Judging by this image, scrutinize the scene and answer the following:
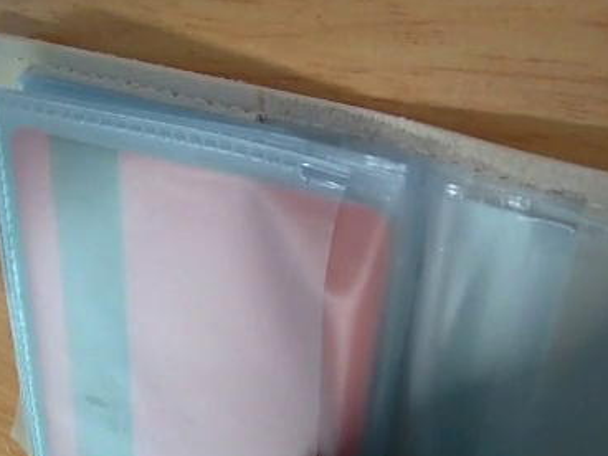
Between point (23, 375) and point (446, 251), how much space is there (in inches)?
3.42

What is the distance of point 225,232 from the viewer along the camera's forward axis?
8.5cm

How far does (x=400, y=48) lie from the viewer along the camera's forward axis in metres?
0.075

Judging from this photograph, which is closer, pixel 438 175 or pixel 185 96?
pixel 438 175

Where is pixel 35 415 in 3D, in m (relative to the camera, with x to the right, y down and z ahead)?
(-0.049, 0.035, 0.120)

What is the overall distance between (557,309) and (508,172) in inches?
0.61

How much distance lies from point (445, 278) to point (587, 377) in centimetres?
1.9

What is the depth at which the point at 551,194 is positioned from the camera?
6.6cm

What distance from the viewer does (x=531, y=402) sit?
71 mm

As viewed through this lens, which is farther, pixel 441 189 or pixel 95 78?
pixel 95 78

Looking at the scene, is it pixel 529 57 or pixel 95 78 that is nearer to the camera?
pixel 529 57

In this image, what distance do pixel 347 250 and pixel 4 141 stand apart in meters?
0.057

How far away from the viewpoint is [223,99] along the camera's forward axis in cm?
9.1

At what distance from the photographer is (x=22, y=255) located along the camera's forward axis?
0.346ft

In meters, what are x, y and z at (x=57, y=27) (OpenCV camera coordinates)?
(-0.039, -0.032, 0.108)

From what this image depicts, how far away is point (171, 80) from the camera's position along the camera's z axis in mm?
96

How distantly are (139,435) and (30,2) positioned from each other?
7.2 cm

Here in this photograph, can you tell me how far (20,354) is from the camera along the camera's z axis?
11.9 centimetres

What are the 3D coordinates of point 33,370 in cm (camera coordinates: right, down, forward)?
(-4.7, 2.5, 11.4)

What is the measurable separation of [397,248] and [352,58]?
0.024m

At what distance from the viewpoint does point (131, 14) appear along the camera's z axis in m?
0.098
